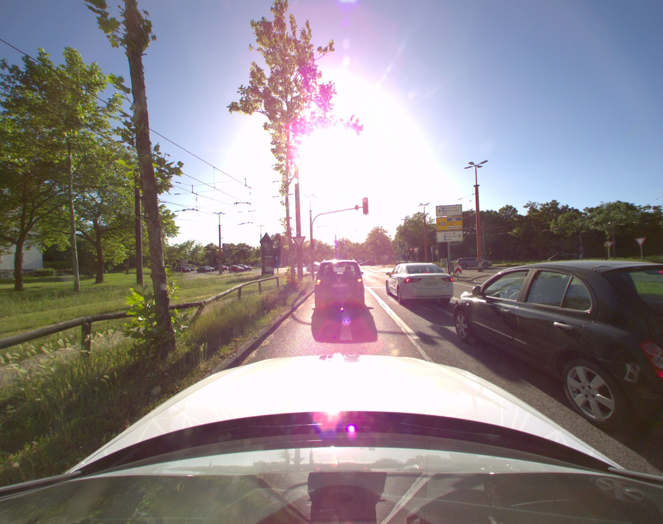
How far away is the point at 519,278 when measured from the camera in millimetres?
3529

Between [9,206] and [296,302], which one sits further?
[9,206]

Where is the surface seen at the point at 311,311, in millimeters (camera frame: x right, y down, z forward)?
(-768, 1590, 7849)

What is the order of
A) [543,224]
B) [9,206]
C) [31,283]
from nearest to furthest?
[9,206], [31,283], [543,224]

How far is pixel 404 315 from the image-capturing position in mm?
6911

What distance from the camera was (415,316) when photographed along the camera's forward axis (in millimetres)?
7022

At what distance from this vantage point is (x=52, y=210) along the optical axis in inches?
973

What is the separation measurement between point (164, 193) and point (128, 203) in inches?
1047

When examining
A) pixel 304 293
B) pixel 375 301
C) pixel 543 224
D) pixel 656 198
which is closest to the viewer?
pixel 375 301

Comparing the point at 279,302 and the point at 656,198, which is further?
the point at 656,198

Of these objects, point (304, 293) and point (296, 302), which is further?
point (304, 293)

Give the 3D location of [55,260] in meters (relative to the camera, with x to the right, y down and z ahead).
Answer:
(-61.18, 0.08, 54.13)

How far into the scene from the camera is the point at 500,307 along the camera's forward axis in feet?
11.9

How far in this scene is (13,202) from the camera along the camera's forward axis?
22023mm

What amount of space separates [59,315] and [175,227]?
27.3m

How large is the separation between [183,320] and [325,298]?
4.72 m

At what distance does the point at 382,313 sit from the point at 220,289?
10691 mm

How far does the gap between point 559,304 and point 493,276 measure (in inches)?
37.8

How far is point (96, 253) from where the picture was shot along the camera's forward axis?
31.4 meters

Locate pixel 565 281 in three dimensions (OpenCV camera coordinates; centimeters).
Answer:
(254, 23, 275)

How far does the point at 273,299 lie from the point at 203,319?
322 centimetres

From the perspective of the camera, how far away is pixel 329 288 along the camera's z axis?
8209 millimetres

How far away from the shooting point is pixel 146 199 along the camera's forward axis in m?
3.60
